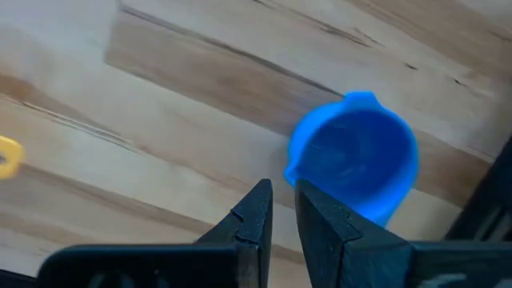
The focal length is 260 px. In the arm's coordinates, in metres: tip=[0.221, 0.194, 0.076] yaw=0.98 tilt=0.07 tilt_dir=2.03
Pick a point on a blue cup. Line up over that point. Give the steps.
Blue cup: pixel (356, 160)
Where the gripper would land: (271, 135)
Gap right in the picture: about 0.064 m
Gap up in the picture: about -0.020 m
Picture right, in the arm's axes = (cos(yaw), sin(yaw)) = (cos(0.98), sin(0.98)) = (0.557, 0.830)
Picture up, in the arm's axes = (-sin(yaw), cos(yaw)) = (-0.830, 0.557)
Move = gap right * picture right + gap up * picture up = 0.064 * (0.557, 0.830) + (-0.020) * (-0.830, 0.557) = (0.052, 0.042) m
Target = tip + move = (0.221, 0.194) + (0.052, 0.042) = (0.273, 0.236) m
Length of the move = sqrt(0.052^2 + 0.042^2) = 0.067 m
Lined up already (within 0.02 m)? 0.067 >= 0.02, so no
